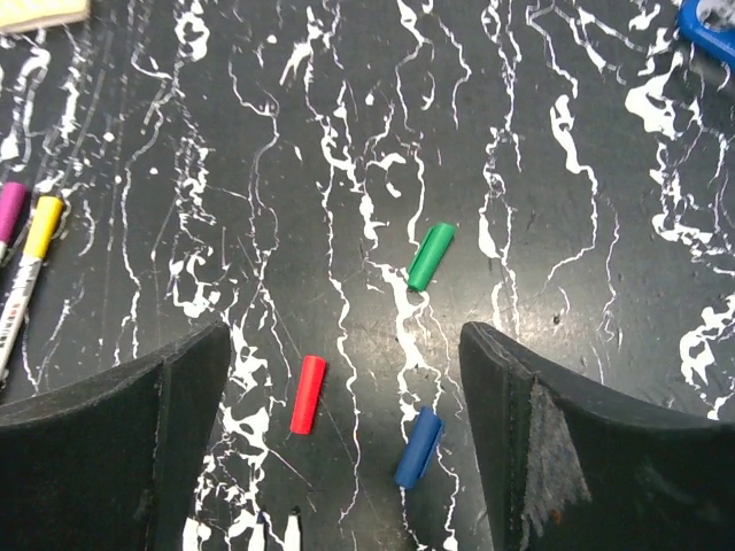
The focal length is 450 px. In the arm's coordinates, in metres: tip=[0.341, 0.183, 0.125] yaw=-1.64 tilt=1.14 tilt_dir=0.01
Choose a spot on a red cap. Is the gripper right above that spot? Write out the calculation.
Red cap: pixel (315, 366)
Spot straight below the gripper: (384, 358)
Error right in the image ≈ -0.037 m
Error up in the image ≈ -0.005 m
Image right, in the arm's axes = (cos(yaw), sin(yaw)) = (cos(-1.64), sin(-1.64)) = (-0.069, -0.998)
Image up, in the arm's axes = (-sin(yaw), cos(yaw)) = (0.998, -0.069)
Move = error right * image right + error up * image up = -0.037 * (-0.069, -0.998) + (-0.005) * (0.998, -0.069) = (-0.002, 0.037) m
Target = tip + move = (0.341, 0.183) + (-0.002, 0.037) = (0.339, 0.220) m
Length of the move = sqrt((-0.002)^2 + 0.037^2) = 0.037 m
Lined up (within 0.02 m)? 0.037 >= 0.02, so no
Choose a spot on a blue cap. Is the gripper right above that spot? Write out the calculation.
Blue cap: pixel (427, 429)
Spot straight below the gripper: (384, 358)
Error right in the image ≈ 0.023 m
Error up in the image ≈ -0.039 m
Image right, in the arm's axes = (cos(yaw), sin(yaw)) = (cos(-1.64), sin(-1.64)) = (-0.069, -0.998)
Image up, in the arm's axes = (-sin(yaw), cos(yaw)) = (0.998, -0.069)
Move = error right * image right + error up * image up = 0.023 * (-0.069, -0.998) + (-0.039) * (0.998, -0.069) = (-0.041, -0.020) m
Target = tip + move = (0.341, 0.183) + (-0.041, -0.020) = (0.300, 0.163) m
Length of the move = sqrt((-0.041)^2 + (-0.020)^2) = 0.046 m
Lined up (within 0.02 m)? 0.046 >= 0.02, so no
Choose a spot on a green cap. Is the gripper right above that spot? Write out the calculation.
Green cap: pixel (432, 249)
Spot straight below the gripper: (384, 358)
Error right in the image ≈ 0.030 m
Error up in the image ≈ 0.060 m
Image right, in the arm's axes = (cos(yaw), sin(yaw)) = (cos(-1.64), sin(-1.64)) = (-0.069, -0.998)
Image up, in the arm's axes = (-sin(yaw), cos(yaw)) = (0.998, -0.069)
Move = error right * image right + error up * image up = 0.030 * (-0.069, -0.998) + 0.060 * (0.998, -0.069) = (0.058, -0.034) m
Target = tip + move = (0.341, 0.183) + (0.058, -0.034) = (0.399, 0.149) m
Length of the move = sqrt(0.058^2 + (-0.034)^2) = 0.067 m
Lined up (within 0.02 m)? 0.067 >= 0.02, so no
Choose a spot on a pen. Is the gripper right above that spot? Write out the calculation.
Pen: pixel (49, 206)
Spot straight below the gripper: (384, 358)
Error right in the image ≈ -0.223 m
Error up in the image ≈ 0.105 m
Image right, in the arm's axes = (cos(yaw), sin(yaw)) = (cos(-1.64), sin(-1.64)) = (-0.069, -0.998)
Image up, in the arm's axes = (-sin(yaw), cos(yaw)) = (0.998, -0.069)
Move = error right * image right + error up * image up = -0.223 * (-0.069, -0.998) + 0.105 * (0.998, -0.069) = (0.120, 0.215) m
Target = tip + move = (0.341, 0.183) + (0.120, 0.215) = (0.461, 0.398) m
Length of the move = sqrt(0.120^2 + 0.215^2) = 0.246 m
Lined up (within 0.02 m)? 0.246 >= 0.02, so no
